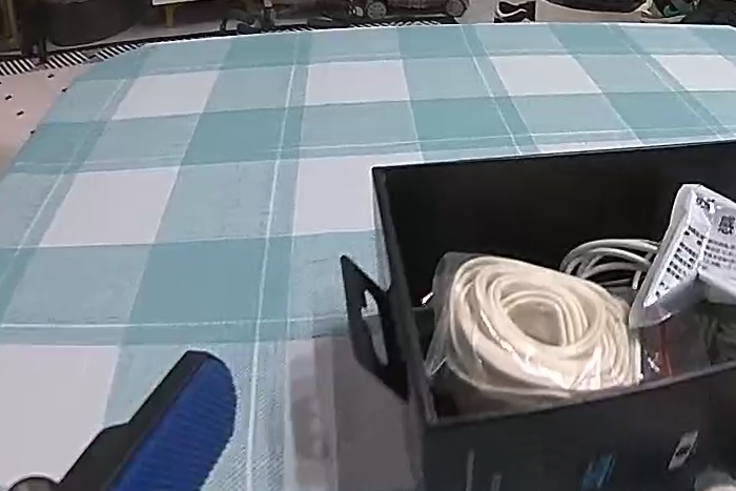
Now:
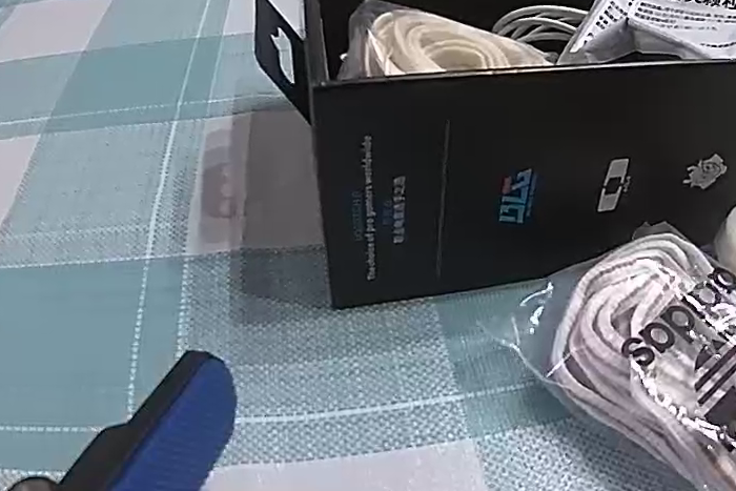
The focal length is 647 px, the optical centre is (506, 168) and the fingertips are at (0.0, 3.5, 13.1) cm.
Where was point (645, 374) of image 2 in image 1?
out of view
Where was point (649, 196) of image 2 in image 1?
[713, 444]
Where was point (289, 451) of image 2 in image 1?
out of view
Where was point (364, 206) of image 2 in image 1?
out of view
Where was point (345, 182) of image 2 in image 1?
[449, 481]
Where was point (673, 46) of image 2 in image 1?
out of view
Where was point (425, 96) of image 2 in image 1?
[522, 423]
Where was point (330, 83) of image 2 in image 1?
[439, 417]
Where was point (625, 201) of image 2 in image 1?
[692, 457]
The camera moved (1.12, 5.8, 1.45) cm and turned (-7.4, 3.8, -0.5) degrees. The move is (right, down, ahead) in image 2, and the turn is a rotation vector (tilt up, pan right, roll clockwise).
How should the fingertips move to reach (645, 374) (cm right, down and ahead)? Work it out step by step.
In image 1: out of view, so can't triangulate
Depth ≈ 14.0 cm
Right of the camera ≈ 3.2 cm
Down from the camera ≈ 4.7 cm
Offset = (right, down, depth) - fingertips = (3.2, 4.7, 14.0) - (0.0, 3.5, 13.1) = (3.2, 1.2, 0.9) cm
Between the fingers? maybe
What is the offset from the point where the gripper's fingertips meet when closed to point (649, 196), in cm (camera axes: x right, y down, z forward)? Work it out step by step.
In image 1: (713, 444)
Lens distortion: too large to triangulate
Depth ≈ 18.6 cm
Right of the camera = (x - centre x) * depth / focal length = (649 - 506) * 18.6 / 647 = 4.1 cm
Down from the camera = (y - centre y) * depth / focal length = (196 - 168) * 18.6 / 647 = 0.8 cm
Offset = (right, down, depth) - fingertips = (4.1, 0.8, 18.6) - (0.0, 3.5, 13.1) = (4.1, -2.7, 5.5) cm
Between the fingers? no
